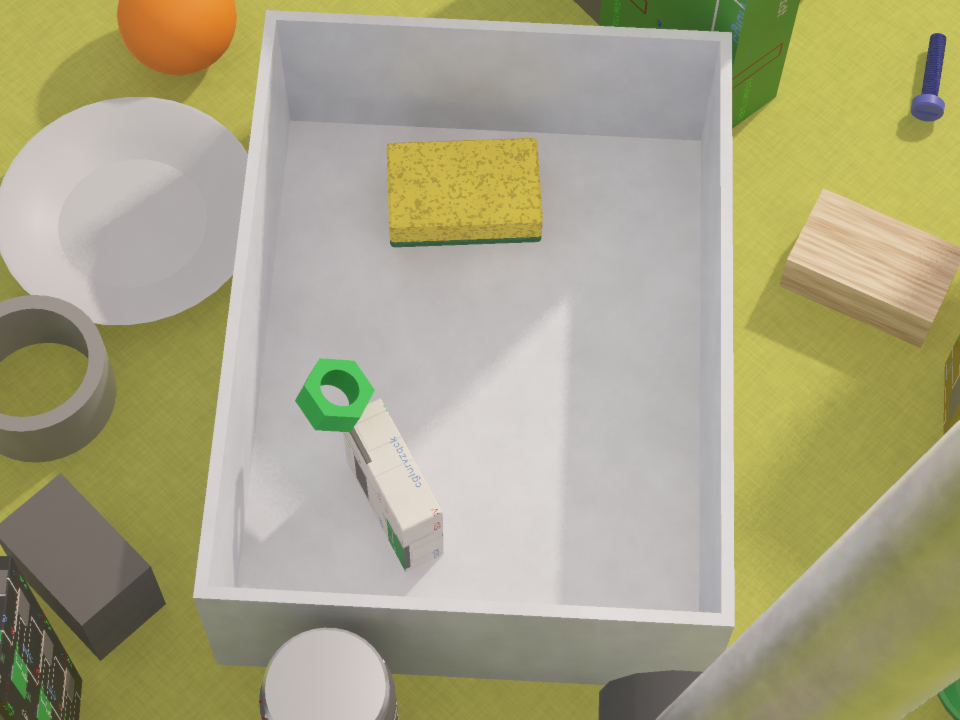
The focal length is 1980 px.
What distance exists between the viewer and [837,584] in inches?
27.86

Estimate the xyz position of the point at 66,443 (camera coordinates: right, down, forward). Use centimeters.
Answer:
(-26.1, 5.3, 124.9)

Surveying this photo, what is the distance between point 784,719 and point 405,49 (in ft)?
2.092

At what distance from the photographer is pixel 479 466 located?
1259 millimetres

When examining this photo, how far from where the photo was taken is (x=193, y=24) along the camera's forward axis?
4.385 feet

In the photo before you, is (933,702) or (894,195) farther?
(894,195)

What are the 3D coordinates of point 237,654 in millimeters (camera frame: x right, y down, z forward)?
(-145, 176, 1183)

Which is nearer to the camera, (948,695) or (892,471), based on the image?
(948,695)

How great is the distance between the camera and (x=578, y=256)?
1.328 m

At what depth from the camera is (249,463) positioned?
1.250 meters

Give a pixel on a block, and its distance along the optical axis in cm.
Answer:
(871,267), 128.8 cm

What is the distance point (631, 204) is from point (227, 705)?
43.4cm

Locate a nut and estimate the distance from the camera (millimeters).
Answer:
(342, 379), 1195 millimeters

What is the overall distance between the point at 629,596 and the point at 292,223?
34.5cm

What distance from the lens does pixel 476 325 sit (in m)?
1.304

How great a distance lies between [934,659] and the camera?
0.685 meters

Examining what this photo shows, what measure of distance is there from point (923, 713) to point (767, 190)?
14.76 inches

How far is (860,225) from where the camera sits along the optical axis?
1302 millimetres
